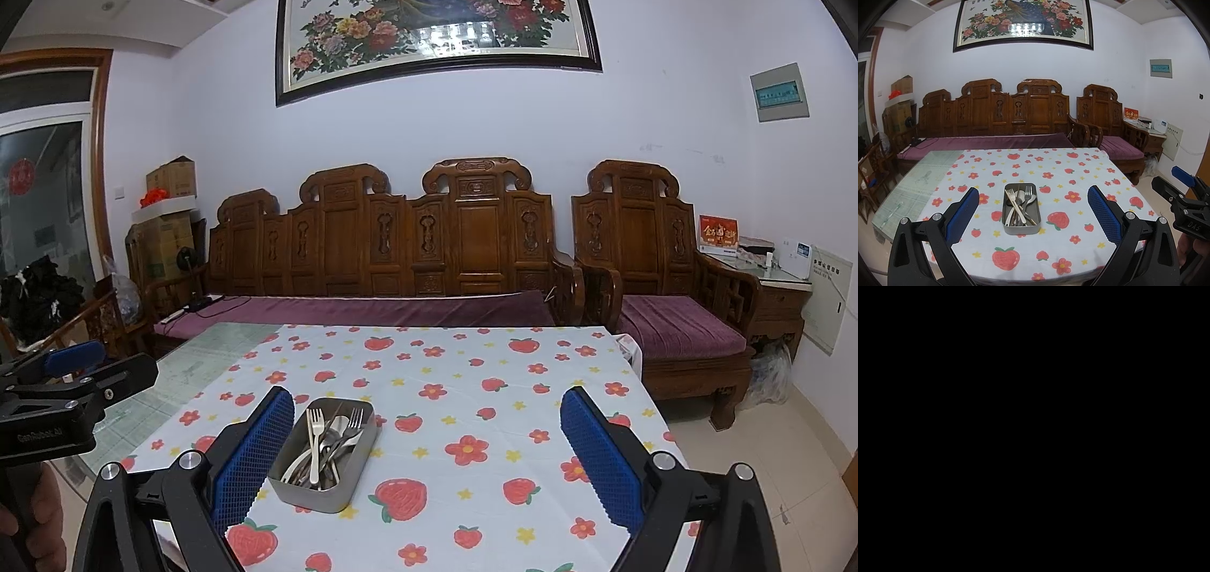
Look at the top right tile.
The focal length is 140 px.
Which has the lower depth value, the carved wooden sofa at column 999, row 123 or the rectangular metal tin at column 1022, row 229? rectangular metal tin
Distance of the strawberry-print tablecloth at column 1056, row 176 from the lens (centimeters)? 66.8
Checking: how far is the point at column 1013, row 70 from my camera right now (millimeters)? 1380
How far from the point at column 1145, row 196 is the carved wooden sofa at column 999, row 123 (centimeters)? 191.6
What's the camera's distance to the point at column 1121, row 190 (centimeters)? 54.3
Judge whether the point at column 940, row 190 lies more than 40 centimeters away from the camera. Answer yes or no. Yes
